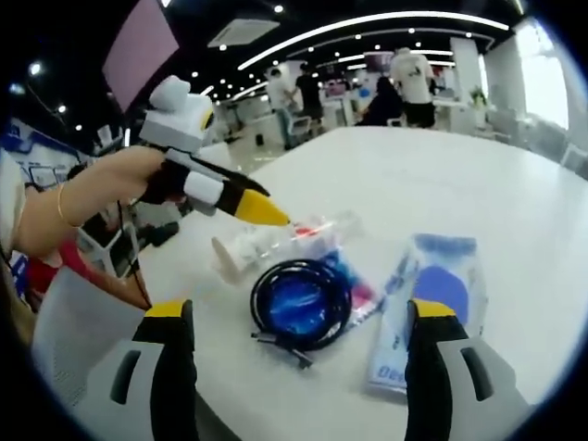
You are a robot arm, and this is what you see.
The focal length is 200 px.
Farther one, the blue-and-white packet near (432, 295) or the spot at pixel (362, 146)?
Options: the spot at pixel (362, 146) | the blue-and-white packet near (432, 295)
the spot at pixel (362, 146)
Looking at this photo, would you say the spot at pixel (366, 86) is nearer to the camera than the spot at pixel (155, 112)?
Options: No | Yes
No
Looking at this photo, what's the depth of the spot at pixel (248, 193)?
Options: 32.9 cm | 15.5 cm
15.5 cm
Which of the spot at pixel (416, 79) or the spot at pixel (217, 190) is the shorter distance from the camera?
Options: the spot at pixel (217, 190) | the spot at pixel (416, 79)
the spot at pixel (217, 190)
